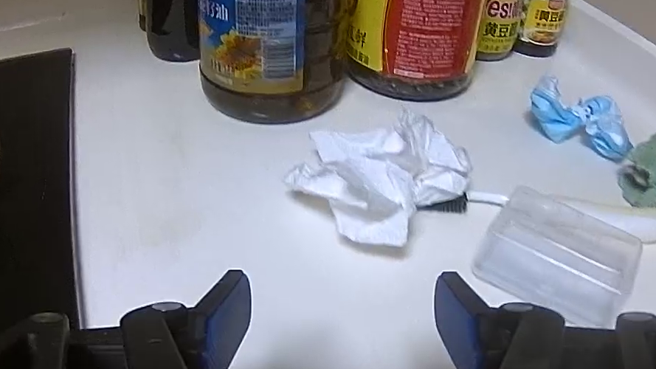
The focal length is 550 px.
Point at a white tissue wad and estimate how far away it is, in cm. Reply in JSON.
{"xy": [373, 178], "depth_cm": 30.7}
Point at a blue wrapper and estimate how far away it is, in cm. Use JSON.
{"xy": [595, 116], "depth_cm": 39.4}
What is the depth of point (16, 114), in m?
0.373
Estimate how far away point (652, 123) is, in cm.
45.7
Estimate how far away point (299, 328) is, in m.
0.259
